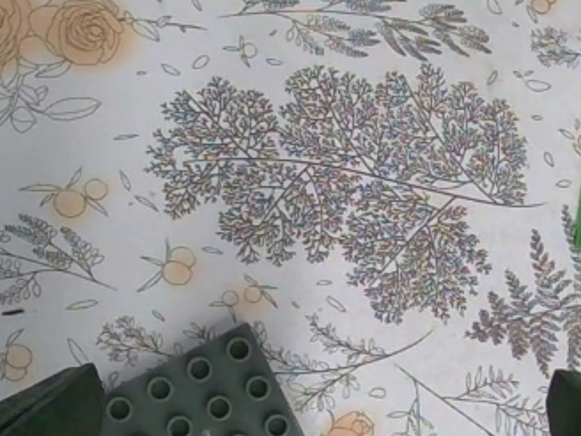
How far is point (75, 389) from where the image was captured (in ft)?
0.44

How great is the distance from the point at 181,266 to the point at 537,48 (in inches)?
6.98

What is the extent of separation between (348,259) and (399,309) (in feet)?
0.10

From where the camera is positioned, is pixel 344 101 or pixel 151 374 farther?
pixel 344 101

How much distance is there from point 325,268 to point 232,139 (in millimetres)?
63

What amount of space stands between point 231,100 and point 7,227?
98mm

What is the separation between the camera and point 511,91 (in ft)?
1.07

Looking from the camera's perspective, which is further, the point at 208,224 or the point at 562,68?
the point at 562,68

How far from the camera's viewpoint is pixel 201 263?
0.30m

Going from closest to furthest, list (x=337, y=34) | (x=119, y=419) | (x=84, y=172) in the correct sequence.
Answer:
(x=119, y=419) < (x=84, y=172) < (x=337, y=34)

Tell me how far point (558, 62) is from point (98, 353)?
226 mm

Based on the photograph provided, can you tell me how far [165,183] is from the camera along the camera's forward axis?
300 mm

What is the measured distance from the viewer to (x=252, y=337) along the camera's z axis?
0.939 feet

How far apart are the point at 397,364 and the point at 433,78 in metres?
0.12

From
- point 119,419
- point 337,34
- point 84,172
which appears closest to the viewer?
point 119,419

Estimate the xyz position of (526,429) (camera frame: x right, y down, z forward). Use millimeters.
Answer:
(98, 88, 304)

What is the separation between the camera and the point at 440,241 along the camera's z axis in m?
0.31

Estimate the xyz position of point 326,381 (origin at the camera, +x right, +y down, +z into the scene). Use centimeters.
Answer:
(1.5, 6.5, 29.6)

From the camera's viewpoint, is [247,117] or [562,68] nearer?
[247,117]

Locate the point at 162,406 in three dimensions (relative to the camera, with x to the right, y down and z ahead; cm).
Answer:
(-4.7, 7.0, 27.8)

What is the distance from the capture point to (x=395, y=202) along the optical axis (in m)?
0.31

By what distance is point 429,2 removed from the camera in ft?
1.07

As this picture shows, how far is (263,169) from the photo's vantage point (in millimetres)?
306
